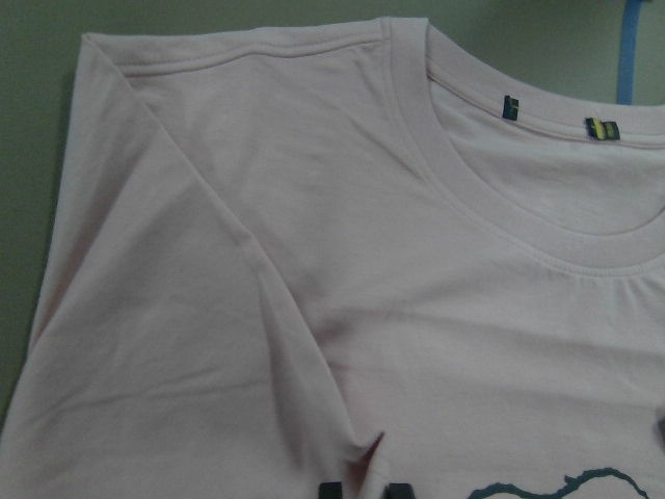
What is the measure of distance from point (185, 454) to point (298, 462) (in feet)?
0.136

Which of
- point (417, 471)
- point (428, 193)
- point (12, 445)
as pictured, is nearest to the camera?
point (12, 445)

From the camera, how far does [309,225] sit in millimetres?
204

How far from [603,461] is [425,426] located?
0.279 ft

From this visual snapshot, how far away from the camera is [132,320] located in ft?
0.590

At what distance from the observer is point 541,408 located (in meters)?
0.210

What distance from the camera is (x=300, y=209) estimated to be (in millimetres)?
205

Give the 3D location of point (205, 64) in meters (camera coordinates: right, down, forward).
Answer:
(-0.055, -0.081, 0.210)

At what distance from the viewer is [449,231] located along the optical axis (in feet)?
0.719

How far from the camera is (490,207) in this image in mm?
227

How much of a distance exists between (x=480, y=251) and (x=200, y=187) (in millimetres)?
126

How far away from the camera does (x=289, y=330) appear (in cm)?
19.2

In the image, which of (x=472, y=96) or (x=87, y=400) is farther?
(x=472, y=96)

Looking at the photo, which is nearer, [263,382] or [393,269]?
[263,382]

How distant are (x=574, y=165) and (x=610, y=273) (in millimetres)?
57

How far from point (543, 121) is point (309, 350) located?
167mm

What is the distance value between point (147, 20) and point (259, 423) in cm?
17.5

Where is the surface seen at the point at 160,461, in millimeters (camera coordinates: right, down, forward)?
(-61, 74, 171)

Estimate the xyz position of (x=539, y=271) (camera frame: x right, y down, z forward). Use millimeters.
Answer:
(96, 9, 225)

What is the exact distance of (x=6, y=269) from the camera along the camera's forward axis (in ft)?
0.573

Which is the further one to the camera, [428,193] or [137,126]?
[428,193]

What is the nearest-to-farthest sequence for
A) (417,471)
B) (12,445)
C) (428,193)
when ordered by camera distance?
(12,445) < (417,471) < (428,193)

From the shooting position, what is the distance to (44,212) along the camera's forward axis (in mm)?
182
